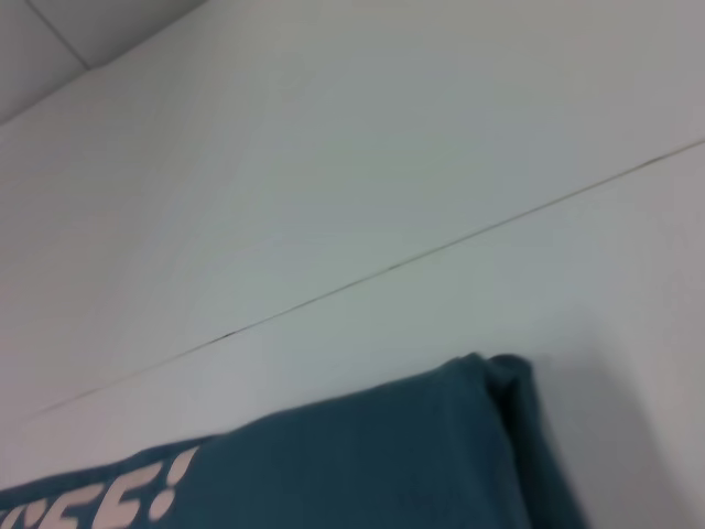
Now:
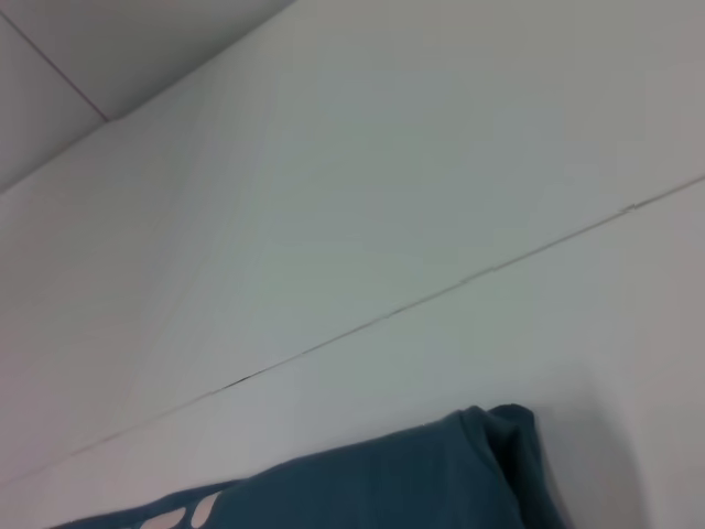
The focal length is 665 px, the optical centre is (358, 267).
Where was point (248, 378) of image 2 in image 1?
[229, 331]
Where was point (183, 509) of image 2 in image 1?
[159, 464]
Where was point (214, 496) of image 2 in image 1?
[192, 450]
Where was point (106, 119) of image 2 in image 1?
[88, 67]
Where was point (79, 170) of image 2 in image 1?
[58, 121]
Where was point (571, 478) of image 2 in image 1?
[570, 431]
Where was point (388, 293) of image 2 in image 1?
[378, 242]
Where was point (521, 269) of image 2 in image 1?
[520, 216]
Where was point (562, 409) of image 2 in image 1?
[562, 360]
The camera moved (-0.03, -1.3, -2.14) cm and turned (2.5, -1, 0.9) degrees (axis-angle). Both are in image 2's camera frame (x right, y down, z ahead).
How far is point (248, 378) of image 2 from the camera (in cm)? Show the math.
Same point in image 1: (229, 331)
Lens distortion: small
With the camera's turn undone = (229, 331) rotated by (-2.5, 1, -0.9) degrees = (242, 362)
Parallax in y = 362 - 378 = -16 px
Pixels from centre = 362 - 267 = 95 px
Depth = (focal length * move down - pixels from centre * move ahead) / parallax = (665 * (-1.3) - 95 * (-2.14)) / (-16) = (-864.5 - (-203.3)) / (-16) = -661.2 / (-16) = 41.3 cm
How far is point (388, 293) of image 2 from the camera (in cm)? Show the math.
Same point in image 1: (378, 242)
Lens distortion: small
With the camera's turn undone = (378, 242) rotated by (-2.5, 1, -0.9) degrees = (389, 271)
Parallax in y = 271 - 293 = -22 px
Pixels from centre = 271 - 267 = 4 px
Depth = (focal length * move down - pixels from centre * move ahead) / parallax = (665 * (-1.3) - 4 * (-2.14)) / (-22) = (-864.5 - (-8.56)) / (-22) = -855.94 / (-22) = 38.9 cm
